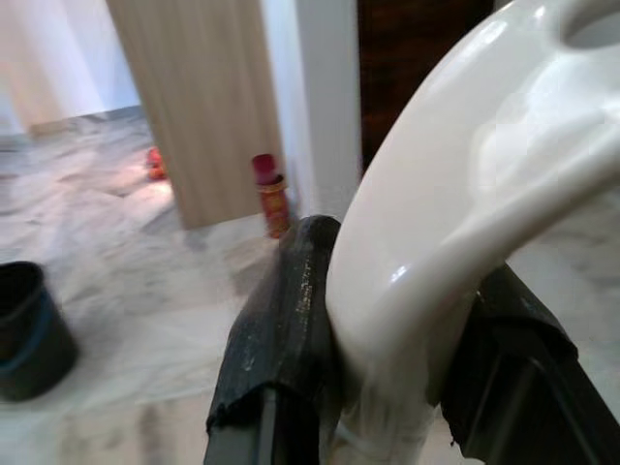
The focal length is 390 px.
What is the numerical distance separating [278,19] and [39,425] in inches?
46.87

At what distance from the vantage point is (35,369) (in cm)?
95.9

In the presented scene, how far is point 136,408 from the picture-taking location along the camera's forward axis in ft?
3.128

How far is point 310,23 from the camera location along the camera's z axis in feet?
2.991

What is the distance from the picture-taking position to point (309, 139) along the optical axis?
1.062 meters

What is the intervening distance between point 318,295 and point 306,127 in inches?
41.11

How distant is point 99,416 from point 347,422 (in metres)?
1.098

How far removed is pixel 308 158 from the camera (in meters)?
1.126

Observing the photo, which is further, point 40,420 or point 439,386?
point 40,420

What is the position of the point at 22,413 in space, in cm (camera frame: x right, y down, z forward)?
(-71.6, 45.4, 97.6)

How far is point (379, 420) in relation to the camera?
0.228ft

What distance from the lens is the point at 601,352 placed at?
0.922 metres

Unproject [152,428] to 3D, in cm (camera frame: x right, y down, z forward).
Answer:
(-36.8, 46.1, 90.9)

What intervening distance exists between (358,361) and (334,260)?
0.62 inches

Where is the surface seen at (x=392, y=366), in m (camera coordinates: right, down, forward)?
(0.012, 0.020, 0.059)

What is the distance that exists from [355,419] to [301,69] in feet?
3.279

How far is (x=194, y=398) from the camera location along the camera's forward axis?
0.958 metres

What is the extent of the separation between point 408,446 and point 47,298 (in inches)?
43.46

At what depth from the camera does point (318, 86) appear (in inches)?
38.70

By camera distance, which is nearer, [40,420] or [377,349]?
[377,349]
